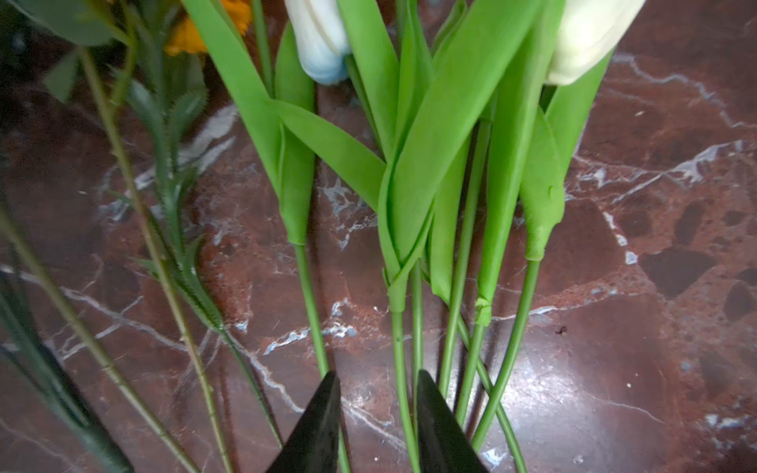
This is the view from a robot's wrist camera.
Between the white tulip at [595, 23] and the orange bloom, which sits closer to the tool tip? The white tulip
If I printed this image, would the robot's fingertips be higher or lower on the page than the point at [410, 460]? Higher
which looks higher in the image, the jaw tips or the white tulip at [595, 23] The white tulip at [595, 23]
